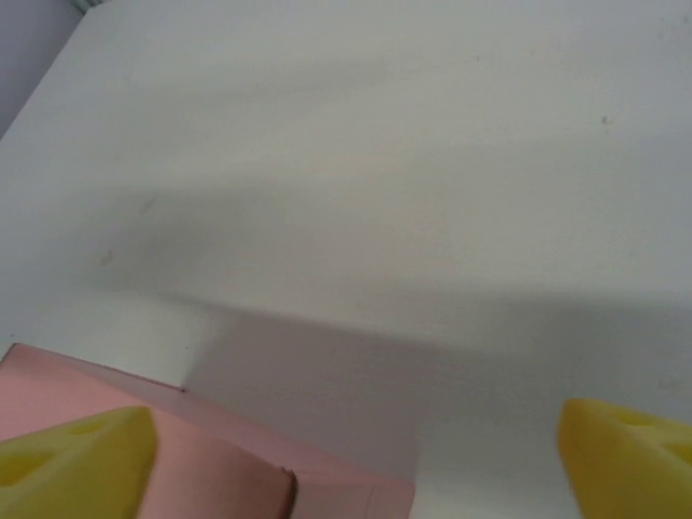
The distance from the camera to the spot at (265, 75) is 15 inches.
Of the spot at (198, 342) and the spot at (478, 406), the camera is closer to the spot at (478, 406).
The vector from the spot at (198, 342) to the spot at (252, 146) has a length of 6 inches.
Given the spot at (252, 146) and the spot at (566, 278), the farther one from the lens is the spot at (252, 146).
The spot at (487, 258) lies at roughly 8 inches from the camera.
The actual distance between the spot at (478, 406) and the spot at (566, 278) is close to 3 inches.
The distance between the camera and the spot at (105, 325) comes out to 12 inches.
In the real scene, the spot at (487, 258) and the spot at (105, 325) are separated by 11 inches, point to point.
